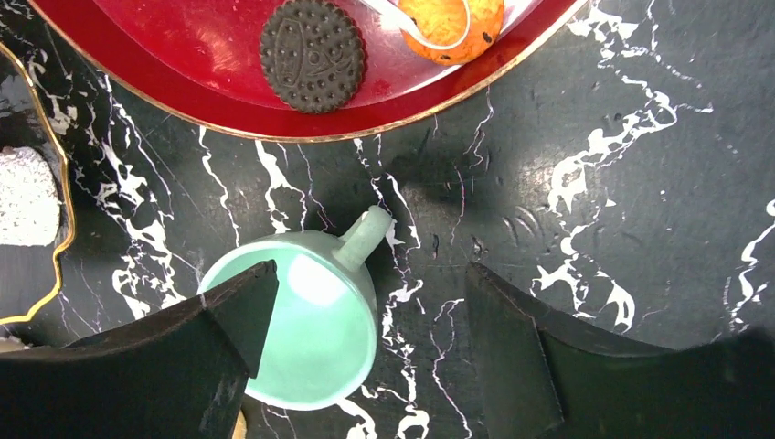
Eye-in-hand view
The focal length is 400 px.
### Consider the orange sweet. Is the teal cup to its right or its left in the image?
Left.

### Horizontal position check: is the dark cookie right or left of the orange sweet in the image?
Left.

### To get to the teal cup, does the dark cookie need to travel up or down in the frame?
Down.

